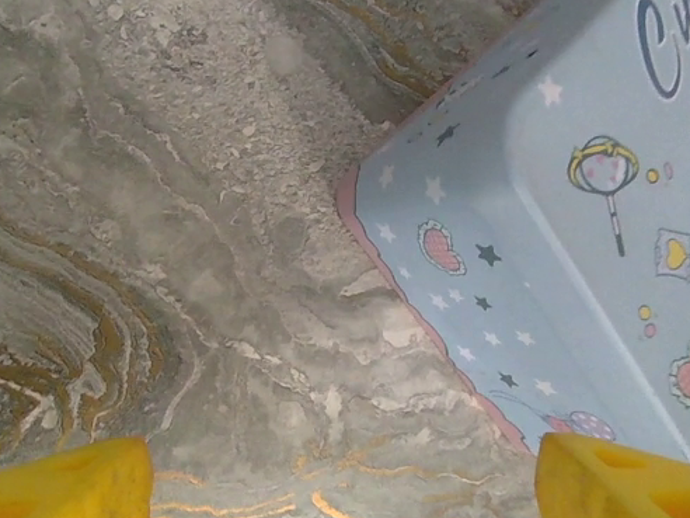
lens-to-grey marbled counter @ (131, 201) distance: 142 mm
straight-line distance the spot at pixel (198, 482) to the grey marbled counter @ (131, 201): 77 mm
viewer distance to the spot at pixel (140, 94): 144 mm
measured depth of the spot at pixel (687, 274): 129 mm
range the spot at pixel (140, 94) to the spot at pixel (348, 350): 94 mm
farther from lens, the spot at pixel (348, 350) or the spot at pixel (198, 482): the spot at pixel (348, 350)
